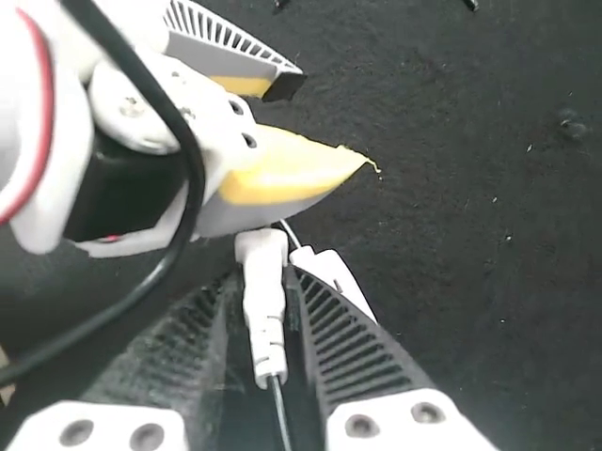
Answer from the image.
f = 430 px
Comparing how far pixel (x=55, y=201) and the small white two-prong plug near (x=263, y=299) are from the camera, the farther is the small white two-prong plug near (x=263, y=299).
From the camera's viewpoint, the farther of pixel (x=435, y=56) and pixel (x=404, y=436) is pixel (x=435, y=56).
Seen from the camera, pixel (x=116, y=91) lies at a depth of 3.1 inches.
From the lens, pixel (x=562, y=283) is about 8.7 inches away.
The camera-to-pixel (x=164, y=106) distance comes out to 2.9 inches.
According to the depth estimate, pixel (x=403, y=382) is 3.3 inches from the camera.
